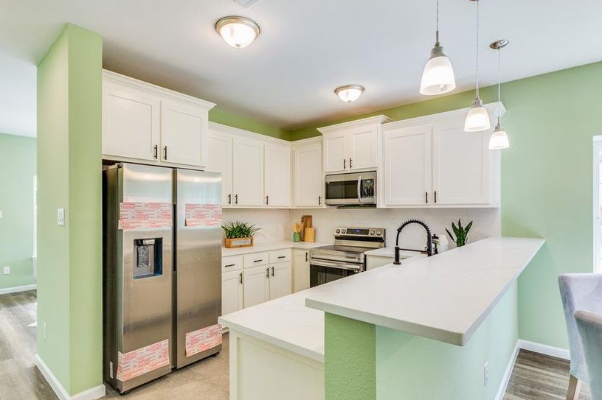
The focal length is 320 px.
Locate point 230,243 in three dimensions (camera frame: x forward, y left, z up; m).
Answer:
(3.85, 0.86, -0.53)

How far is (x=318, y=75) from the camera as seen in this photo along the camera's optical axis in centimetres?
301

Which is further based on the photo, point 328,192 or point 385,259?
point 328,192

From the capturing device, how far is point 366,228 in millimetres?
4099

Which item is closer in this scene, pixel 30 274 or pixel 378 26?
pixel 378 26

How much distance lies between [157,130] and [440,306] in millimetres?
2631

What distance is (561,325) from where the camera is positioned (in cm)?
291

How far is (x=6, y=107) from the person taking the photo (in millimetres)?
3763

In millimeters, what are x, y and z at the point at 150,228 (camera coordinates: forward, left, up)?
(2406, 1149, -220)

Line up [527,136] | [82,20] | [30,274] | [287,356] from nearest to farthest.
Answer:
[287,356] < [82,20] < [527,136] < [30,274]

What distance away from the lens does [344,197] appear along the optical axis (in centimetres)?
386

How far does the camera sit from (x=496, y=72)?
118 inches

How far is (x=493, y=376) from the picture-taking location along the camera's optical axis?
2.14m

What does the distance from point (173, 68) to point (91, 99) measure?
816 mm

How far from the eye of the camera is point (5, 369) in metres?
2.59

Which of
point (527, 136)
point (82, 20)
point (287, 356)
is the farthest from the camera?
point (527, 136)

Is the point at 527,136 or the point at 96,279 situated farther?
the point at 527,136

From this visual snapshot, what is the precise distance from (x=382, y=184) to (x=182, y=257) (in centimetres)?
227

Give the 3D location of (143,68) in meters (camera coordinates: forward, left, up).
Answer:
(2.80, 1.38, 1.16)

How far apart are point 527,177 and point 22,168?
6.98 m

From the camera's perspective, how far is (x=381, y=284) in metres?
1.15

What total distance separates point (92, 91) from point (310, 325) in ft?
7.26

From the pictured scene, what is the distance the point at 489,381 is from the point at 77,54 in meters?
3.46
